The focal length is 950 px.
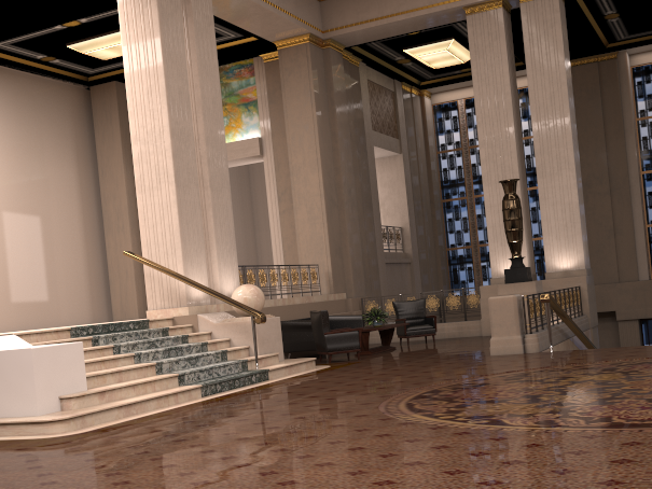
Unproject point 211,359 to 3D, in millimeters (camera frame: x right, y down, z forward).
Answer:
(-1511, 1519, 12434)

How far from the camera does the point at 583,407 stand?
7.35 m

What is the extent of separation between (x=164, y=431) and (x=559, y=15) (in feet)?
43.0

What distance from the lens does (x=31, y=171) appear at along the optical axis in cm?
1958

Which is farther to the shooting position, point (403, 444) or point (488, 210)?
point (488, 210)

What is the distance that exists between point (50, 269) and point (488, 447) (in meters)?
15.4

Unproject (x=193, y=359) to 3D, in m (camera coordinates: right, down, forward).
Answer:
(-1.70, 1.47, 12.00)

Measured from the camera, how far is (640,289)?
78.0 ft

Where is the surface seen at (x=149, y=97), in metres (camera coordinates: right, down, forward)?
(-2.64, -2.19, 14.17)

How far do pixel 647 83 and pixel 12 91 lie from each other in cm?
1541

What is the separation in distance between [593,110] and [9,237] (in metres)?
14.6

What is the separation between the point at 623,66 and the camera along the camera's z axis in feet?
80.1

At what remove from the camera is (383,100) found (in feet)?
77.7

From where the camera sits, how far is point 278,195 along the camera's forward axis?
2046cm

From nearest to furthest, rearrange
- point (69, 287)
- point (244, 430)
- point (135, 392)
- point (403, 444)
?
point (403, 444)
point (244, 430)
point (135, 392)
point (69, 287)

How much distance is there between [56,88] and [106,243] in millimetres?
3583

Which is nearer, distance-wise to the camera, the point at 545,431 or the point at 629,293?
the point at 545,431

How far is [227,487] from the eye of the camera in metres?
5.26

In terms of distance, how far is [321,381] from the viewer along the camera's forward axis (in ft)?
38.1

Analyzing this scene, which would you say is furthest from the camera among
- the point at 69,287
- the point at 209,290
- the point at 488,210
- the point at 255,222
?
the point at 255,222

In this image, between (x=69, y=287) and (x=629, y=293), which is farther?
(x=629, y=293)

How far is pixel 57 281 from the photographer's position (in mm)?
19895

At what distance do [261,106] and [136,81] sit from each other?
6611mm
